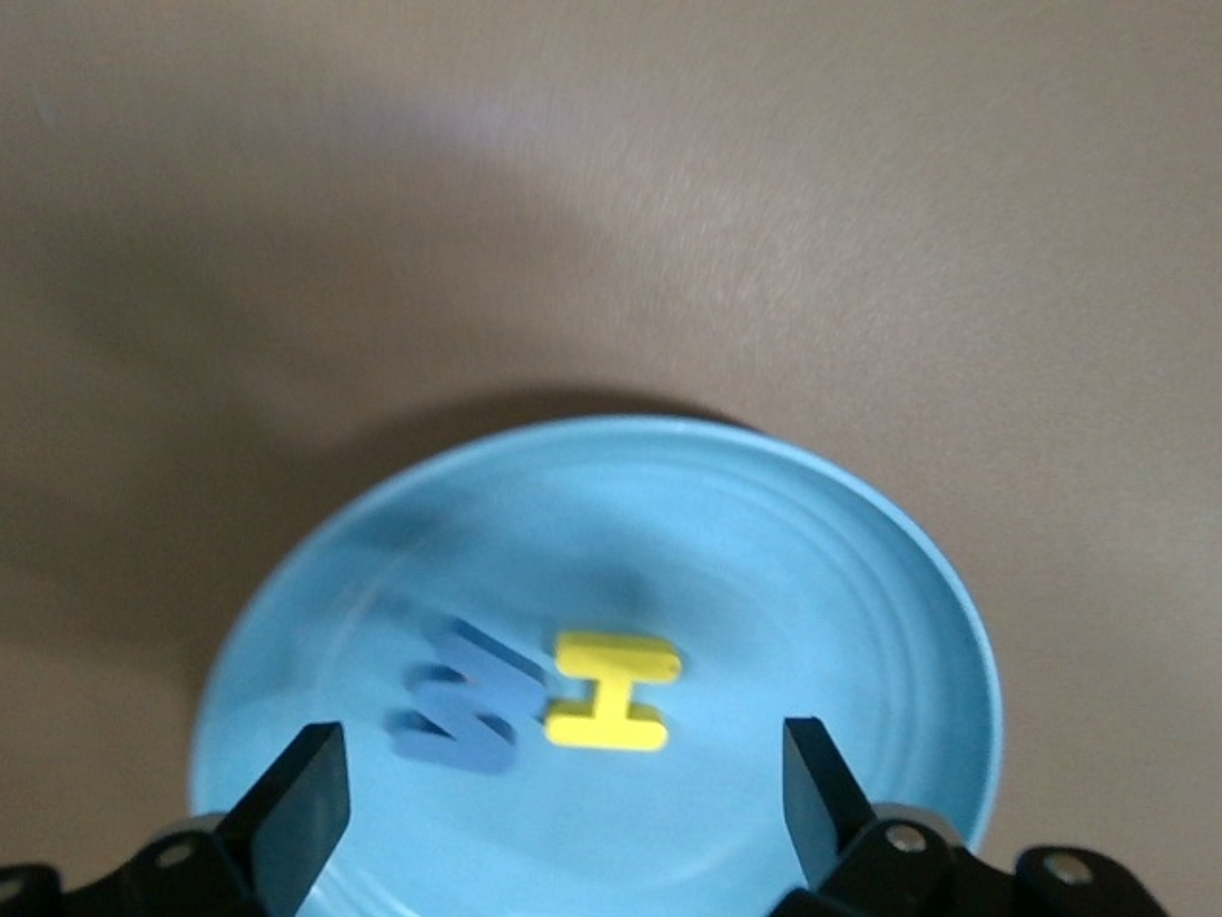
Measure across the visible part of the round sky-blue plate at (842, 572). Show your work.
Physical span ~ 17.8 cm
Opposite edges: (216, 666), (995, 666)
Apparent span = 995 - 216 = 779 px
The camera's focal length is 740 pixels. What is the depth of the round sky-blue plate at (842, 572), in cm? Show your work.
Distance = focal length * physical span / apparent span = 740 * 17.8 / 779 = 16.9 cm
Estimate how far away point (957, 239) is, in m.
0.173
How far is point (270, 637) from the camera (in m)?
0.162
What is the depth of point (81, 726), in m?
0.184
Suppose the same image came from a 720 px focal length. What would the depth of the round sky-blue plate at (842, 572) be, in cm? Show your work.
Distance = focal length * physical span / apparent span = 720 * 17.8 / 779 = 16.5 cm
